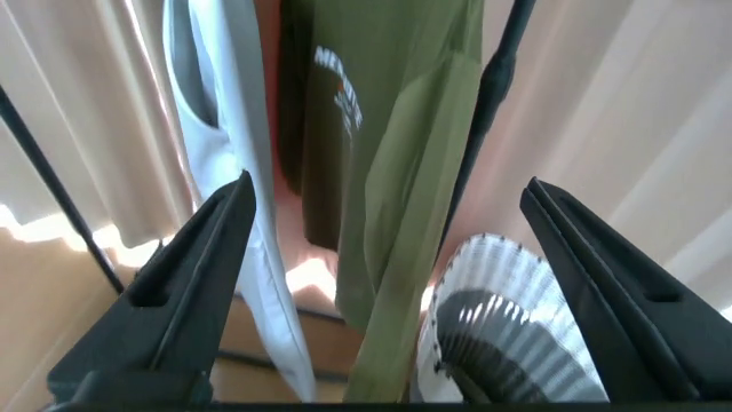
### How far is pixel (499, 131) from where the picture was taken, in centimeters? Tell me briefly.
In this image, the depth of pixel (499, 131) is roughly 81.6 cm.

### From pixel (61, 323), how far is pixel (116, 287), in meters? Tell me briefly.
The real-world distance between pixel (61, 323) and pixel (116, 287) is approximately 0.143 m.

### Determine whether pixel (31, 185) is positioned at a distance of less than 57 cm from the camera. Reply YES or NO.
NO

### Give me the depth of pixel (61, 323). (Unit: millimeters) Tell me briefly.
Measured from the camera, pixel (61, 323) is 955 mm away.

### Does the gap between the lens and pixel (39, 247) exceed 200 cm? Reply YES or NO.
NO

